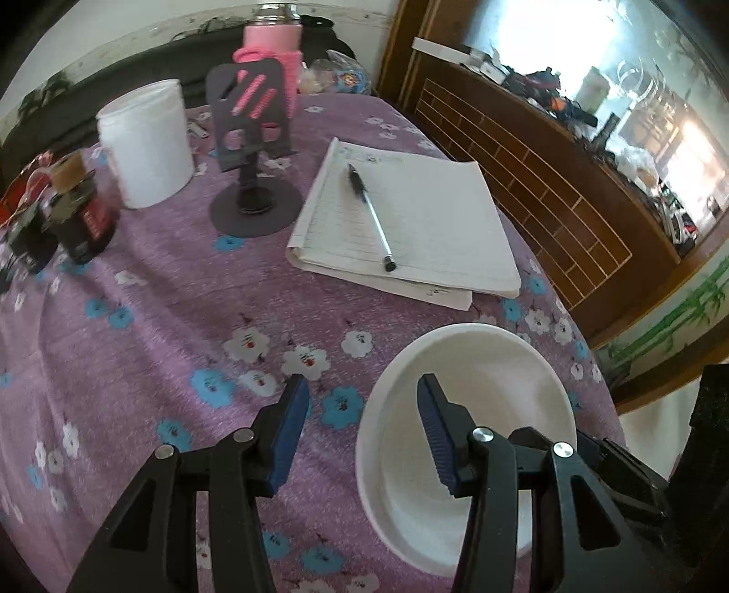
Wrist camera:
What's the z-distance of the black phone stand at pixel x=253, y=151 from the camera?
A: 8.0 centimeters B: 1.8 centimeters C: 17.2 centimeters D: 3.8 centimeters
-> C: 17.2 centimeters
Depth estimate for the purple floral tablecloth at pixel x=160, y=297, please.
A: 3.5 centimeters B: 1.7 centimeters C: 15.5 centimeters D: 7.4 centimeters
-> C: 15.5 centimeters
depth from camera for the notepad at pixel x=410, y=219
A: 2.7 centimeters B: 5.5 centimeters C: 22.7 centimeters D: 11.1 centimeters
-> C: 22.7 centimeters
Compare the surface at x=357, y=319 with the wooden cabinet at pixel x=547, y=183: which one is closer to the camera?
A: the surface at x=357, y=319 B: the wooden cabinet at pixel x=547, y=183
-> A: the surface at x=357, y=319
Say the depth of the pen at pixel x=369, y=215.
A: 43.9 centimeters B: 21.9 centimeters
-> B: 21.9 centimeters
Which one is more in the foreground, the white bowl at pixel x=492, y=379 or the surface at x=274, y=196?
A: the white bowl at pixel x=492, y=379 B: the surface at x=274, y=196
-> A: the white bowl at pixel x=492, y=379
